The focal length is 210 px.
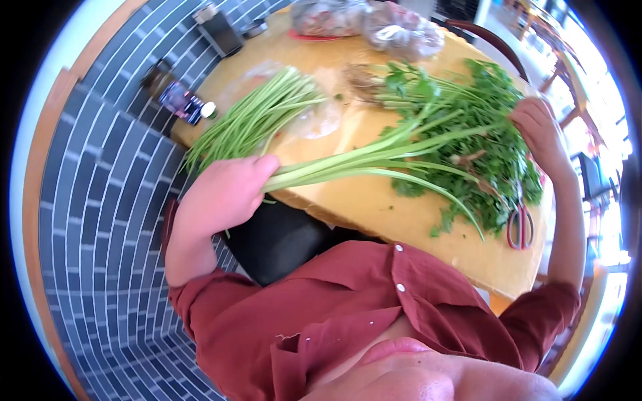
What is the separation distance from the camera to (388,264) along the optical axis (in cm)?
26.5

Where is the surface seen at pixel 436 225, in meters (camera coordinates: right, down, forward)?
(0.209, 0.039, 0.334)

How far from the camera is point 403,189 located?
0.357 m

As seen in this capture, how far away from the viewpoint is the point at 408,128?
22.0 centimetres

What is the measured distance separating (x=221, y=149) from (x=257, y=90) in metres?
0.152

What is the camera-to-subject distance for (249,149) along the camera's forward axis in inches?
16.65

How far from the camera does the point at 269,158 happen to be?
228mm

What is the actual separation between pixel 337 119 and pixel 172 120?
61.4 cm

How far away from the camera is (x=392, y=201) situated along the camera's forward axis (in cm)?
36.9

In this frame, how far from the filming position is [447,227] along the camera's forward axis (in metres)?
0.328

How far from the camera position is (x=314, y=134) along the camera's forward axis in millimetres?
368

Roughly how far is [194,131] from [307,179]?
50.6 centimetres

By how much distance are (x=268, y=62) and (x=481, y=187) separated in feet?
1.801

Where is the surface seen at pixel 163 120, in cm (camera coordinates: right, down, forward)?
(-58.0, -30.5, 53.3)

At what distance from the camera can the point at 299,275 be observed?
0.240 metres

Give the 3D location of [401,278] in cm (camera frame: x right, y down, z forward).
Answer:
(10.4, 9.8, 24.4)
